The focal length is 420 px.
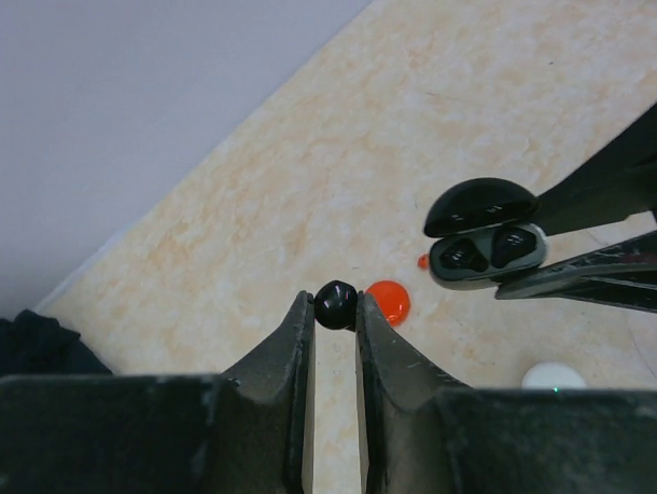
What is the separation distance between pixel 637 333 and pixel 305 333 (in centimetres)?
35.7

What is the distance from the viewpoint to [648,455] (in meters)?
0.03

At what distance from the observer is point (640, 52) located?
471 mm

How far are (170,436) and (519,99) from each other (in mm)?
561

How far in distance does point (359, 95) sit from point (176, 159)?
291 mm

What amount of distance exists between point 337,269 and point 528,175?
0.23 meters

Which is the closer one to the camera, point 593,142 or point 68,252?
point 593,142

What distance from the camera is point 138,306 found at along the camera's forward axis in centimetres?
56.1

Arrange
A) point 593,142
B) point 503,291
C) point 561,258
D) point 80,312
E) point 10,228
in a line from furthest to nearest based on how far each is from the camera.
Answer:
point 80,312, point 10,228, point 593,142, point 561,258, point 503,291

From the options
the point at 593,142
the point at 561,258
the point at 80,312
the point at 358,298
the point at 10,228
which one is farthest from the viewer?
the point at 80,312

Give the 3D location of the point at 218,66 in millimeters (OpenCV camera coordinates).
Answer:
(-159, -260, 609)

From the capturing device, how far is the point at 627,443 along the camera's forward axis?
0.03 m

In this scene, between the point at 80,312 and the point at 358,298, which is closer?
the point at 358,298

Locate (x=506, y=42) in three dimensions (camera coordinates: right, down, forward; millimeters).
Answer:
(238, -272, 555)

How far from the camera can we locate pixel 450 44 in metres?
0.59

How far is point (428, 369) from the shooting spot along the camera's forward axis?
3.28 inches

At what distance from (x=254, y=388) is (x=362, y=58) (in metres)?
0.66

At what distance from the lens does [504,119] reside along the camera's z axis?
495 millimetres

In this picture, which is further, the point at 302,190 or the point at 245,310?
the point at 302,190

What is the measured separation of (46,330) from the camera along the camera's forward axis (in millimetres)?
540

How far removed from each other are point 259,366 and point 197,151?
630 millimetres

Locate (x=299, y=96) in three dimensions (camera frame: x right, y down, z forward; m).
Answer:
(-0.044, -0.233, 0.656)

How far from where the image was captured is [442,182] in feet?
1.58
